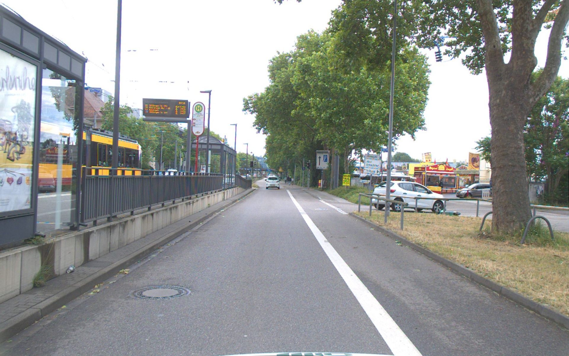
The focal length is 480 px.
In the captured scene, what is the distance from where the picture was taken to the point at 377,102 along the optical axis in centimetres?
3684

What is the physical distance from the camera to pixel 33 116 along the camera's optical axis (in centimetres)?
597

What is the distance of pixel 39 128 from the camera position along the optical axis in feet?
20.1

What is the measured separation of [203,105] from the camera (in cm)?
2036

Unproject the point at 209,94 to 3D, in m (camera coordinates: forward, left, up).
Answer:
(22.38, 3.71, 3.61)

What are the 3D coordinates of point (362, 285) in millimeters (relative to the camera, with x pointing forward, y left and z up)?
(6901, -1064, -1521)

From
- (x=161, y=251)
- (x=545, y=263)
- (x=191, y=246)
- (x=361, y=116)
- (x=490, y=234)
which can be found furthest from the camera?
(x=361, y=116)

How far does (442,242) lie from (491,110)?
4.30 m

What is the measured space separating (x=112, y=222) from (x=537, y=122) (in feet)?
105

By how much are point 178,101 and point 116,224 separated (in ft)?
30.5

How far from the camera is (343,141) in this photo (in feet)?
119

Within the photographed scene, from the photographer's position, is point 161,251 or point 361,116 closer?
point 161,251

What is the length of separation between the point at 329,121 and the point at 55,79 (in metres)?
30.2

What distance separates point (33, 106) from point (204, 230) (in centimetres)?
828

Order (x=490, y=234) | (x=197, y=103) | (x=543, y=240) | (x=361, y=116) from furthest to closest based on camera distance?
(x=361, y=116) → (x=197, y=103) → (x=490, y=234) → (x=543, y=240)

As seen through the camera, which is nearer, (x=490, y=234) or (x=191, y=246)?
(x=191, y=246)

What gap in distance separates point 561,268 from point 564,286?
5.07 feet

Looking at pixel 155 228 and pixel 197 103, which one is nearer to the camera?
pixel 155 228

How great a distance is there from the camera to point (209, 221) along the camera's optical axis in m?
16.2

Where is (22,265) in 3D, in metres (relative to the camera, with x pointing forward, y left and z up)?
(5.50, 3.07, -0.99)

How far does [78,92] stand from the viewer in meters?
7.46

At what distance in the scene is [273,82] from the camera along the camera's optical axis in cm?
5465

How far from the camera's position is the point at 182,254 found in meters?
9.37
